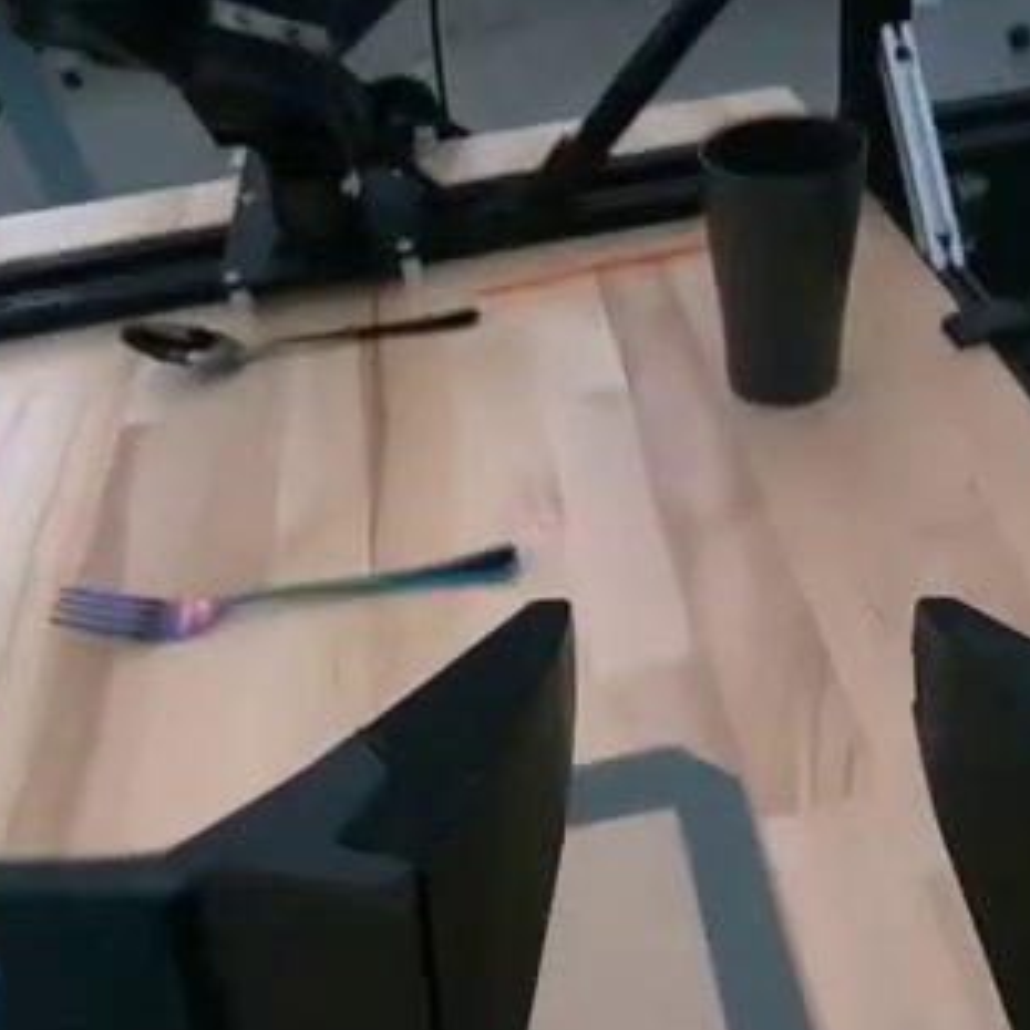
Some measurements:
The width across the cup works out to 6.5 cm.
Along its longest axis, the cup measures 13.9 cm.
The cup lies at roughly 49.1 cm from the camera.
